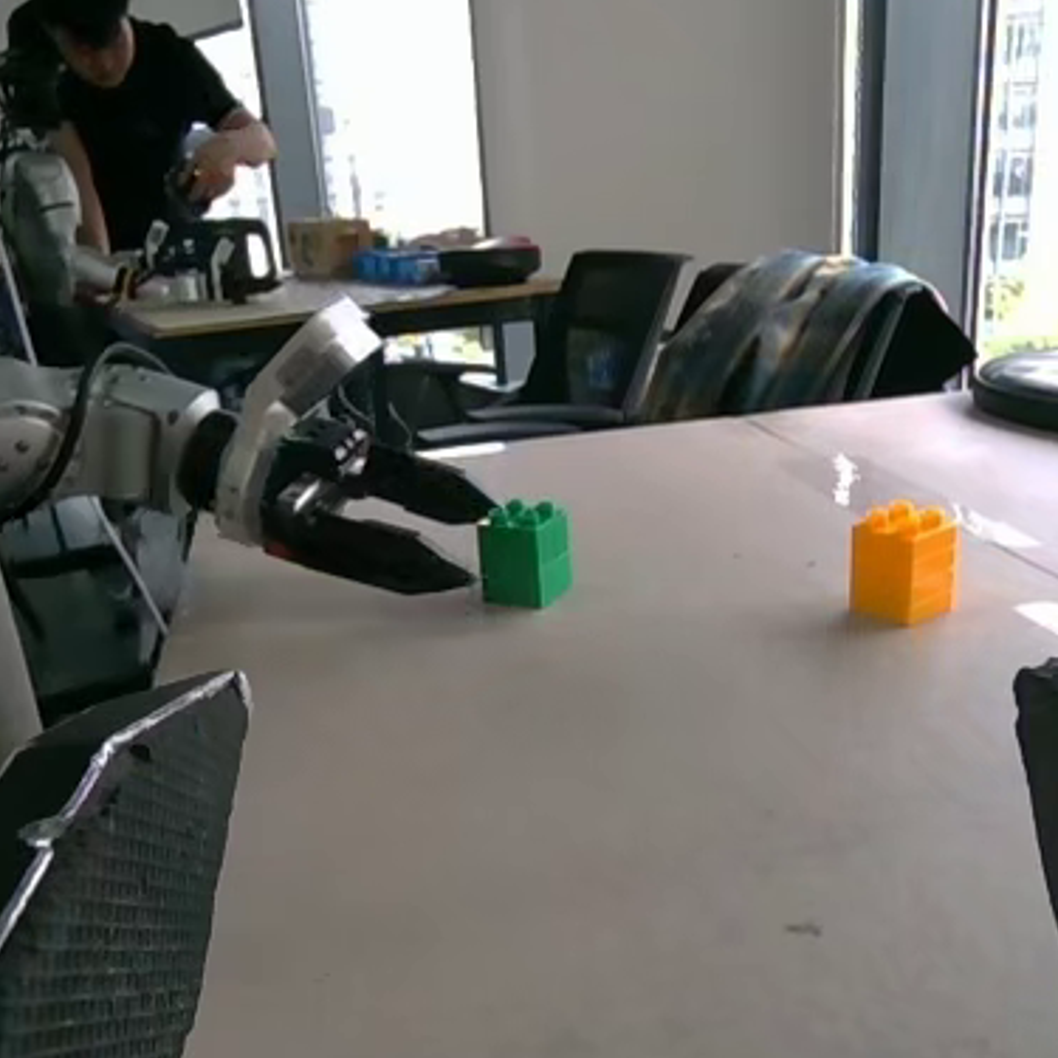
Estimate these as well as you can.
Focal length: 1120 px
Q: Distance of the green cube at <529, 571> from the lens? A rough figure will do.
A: It's roughly 48 centimeters from the lens.
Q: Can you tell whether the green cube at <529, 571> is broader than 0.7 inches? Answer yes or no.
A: yes
